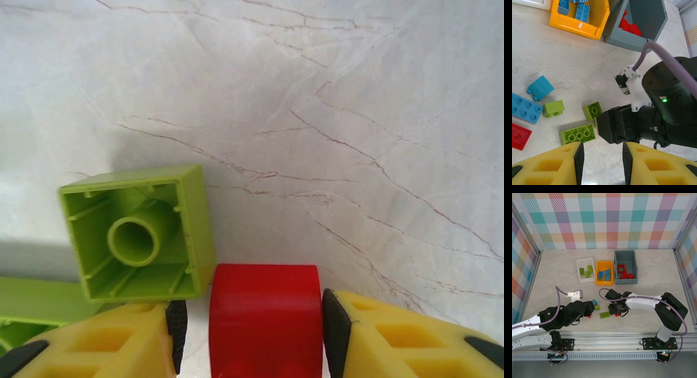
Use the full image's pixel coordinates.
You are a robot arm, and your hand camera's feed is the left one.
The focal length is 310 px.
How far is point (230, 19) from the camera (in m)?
0.082
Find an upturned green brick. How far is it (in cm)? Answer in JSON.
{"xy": [137, 232], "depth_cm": 8.4}
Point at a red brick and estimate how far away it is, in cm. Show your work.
Location: (266, 311)
Edge pixels: (209, 320), (322, 320)
Apparent span = 322 − 209 = 113 px
Physical span ≈ 3.0 cm
Depth = focal length × physical span ÷ apparent span = 310 × 3.0 ÷ 113 = 8.2 cm
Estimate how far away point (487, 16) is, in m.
0.076
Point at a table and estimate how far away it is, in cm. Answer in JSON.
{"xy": [354, 119], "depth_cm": 8.5}
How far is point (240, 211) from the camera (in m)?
0.095
